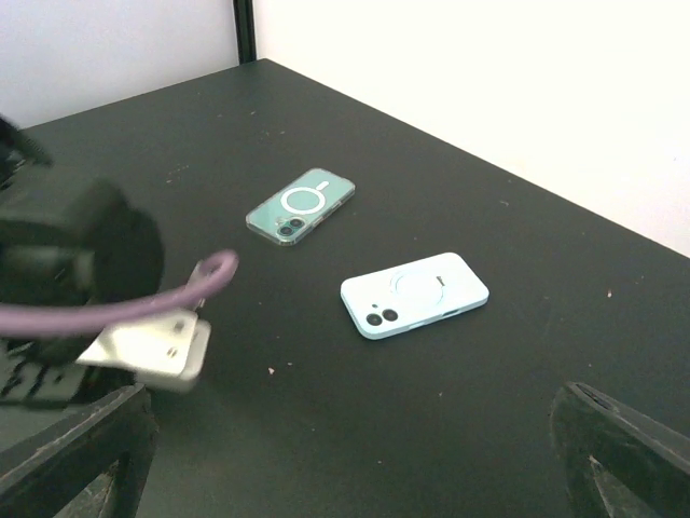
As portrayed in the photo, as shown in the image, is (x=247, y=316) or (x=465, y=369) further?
(x=247, y=316)

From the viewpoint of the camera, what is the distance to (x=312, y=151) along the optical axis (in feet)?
2.139

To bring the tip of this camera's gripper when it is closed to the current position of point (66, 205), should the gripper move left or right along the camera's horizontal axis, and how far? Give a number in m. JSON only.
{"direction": "left", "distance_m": 0.119}

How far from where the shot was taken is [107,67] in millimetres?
750

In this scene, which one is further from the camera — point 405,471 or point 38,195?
point 405,471

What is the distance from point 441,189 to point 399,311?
0.245m

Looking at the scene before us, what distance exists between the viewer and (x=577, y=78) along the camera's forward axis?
0.520 m

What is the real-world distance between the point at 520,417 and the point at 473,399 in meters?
0.041

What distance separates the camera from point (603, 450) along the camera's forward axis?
7.6 centimetres

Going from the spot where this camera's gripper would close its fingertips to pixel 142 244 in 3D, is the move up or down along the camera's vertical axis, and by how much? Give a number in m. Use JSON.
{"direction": "up", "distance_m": 0.042}

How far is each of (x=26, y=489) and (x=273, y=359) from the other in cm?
34.0

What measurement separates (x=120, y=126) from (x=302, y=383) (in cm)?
54.6

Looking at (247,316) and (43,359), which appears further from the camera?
(247,316)

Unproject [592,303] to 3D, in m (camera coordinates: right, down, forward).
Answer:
(0.278, 0.048, 0.463)

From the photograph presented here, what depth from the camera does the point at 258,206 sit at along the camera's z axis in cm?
54.9

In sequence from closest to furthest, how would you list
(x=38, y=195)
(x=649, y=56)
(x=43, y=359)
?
(x=38, y=195)
(x=43, y=359)
(x=649, y=56)

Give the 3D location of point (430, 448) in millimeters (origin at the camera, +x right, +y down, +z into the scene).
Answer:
(73, 153, 343)

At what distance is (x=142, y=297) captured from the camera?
0.743ft

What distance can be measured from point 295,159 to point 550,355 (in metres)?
0.429

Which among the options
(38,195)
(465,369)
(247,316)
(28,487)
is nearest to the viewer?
(28,487)

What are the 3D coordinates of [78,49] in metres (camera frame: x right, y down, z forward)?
(-0.443, -0.356, 0.704)

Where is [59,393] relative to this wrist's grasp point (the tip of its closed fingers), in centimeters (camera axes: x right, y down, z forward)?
(-17.7, 4.9, 16.3)

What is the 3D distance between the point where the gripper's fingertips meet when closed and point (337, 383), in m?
0.294

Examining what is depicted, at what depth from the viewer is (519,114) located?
0.594 meters

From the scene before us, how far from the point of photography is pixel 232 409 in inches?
14.06

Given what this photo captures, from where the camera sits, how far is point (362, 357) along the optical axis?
399 mm

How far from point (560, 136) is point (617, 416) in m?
0.588
